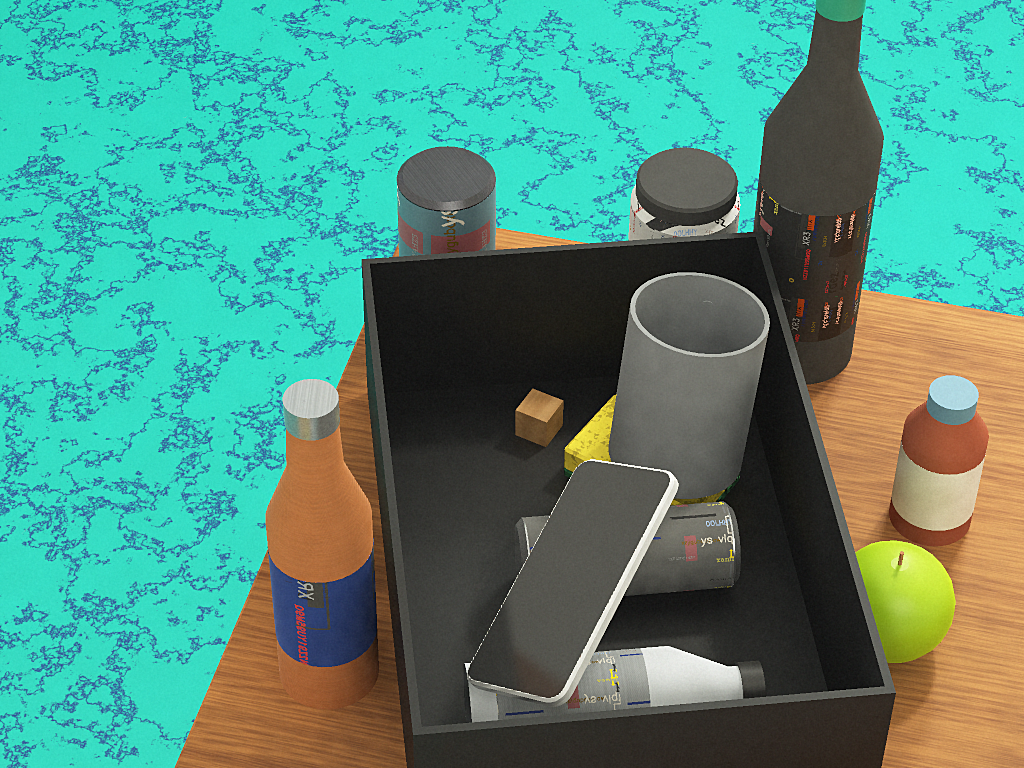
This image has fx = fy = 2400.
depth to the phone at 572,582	4.5 feet
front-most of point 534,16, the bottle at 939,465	The bottle at 939,465
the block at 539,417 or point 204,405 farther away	Point 204,405
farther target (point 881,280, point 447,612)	Point 881,280
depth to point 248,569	8.6 feet
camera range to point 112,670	8.3 feet
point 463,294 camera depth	5.1 feet
